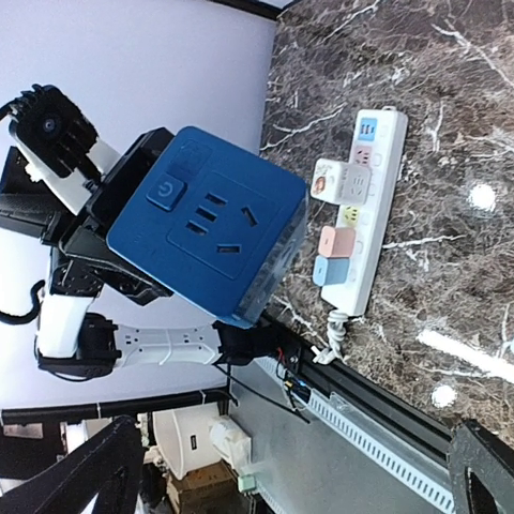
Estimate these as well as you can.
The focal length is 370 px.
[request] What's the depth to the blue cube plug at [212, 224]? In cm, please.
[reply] 12.8 cm
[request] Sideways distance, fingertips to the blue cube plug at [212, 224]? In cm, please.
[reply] left by 3.0 cm
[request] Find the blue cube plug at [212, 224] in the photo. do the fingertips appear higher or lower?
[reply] lower
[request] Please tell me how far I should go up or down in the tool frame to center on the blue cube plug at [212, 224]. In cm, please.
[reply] up by 4.3 cm
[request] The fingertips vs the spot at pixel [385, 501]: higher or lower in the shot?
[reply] higher
